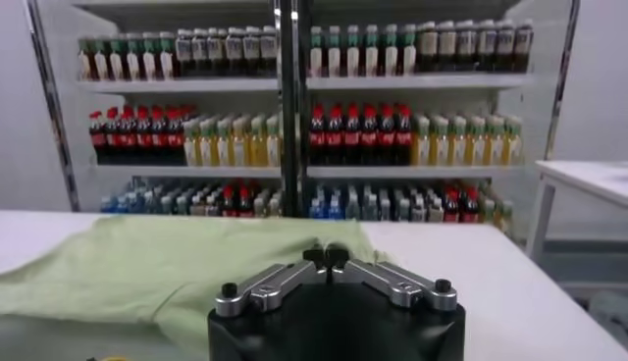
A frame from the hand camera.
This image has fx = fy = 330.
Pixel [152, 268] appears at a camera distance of 0.50 m.
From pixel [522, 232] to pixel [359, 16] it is 1.18 m.
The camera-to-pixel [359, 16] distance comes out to 1.46 m.
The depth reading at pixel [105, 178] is 1.61 m.
